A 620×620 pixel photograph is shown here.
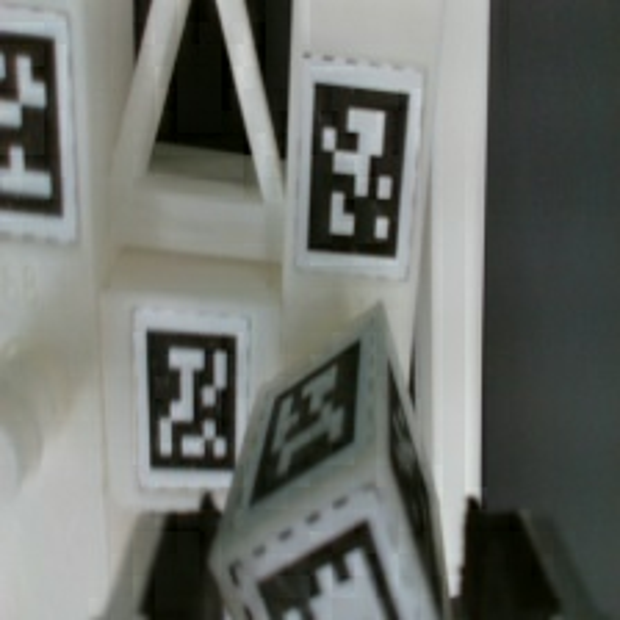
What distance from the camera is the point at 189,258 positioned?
111 millimetres

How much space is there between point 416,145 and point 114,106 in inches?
2.86

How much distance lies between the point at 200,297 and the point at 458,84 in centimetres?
10.4

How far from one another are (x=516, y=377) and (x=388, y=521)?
16.8cm

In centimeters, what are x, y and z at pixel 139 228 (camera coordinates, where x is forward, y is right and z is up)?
(11.0, -4.4, 1.1)

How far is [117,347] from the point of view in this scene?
4.15 inches

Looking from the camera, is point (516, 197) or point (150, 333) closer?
point (150, 333)

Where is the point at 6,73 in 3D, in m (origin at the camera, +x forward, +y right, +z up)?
(0.090, -0.063, 0.027)

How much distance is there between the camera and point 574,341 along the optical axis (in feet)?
0.709

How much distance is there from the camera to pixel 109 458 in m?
0.111

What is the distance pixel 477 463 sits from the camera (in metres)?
0.190

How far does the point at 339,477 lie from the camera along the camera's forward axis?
0.074m

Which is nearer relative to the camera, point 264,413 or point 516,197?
point 264,413

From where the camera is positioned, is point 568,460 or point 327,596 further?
point 568,460

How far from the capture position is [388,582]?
0.077 metres

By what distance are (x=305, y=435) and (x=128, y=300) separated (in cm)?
5.1

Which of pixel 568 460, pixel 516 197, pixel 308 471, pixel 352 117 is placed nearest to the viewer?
pixel 308 471

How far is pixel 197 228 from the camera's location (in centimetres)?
11.0

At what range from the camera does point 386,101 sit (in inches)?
3.86

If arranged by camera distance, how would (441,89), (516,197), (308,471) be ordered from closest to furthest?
(308,471)
(441,89)
(516,197)

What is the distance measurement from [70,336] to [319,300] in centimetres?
5.9

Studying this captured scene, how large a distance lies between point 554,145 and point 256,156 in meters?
0.152

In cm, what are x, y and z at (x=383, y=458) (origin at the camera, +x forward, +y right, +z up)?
(7.3, 1.2, -1.4)
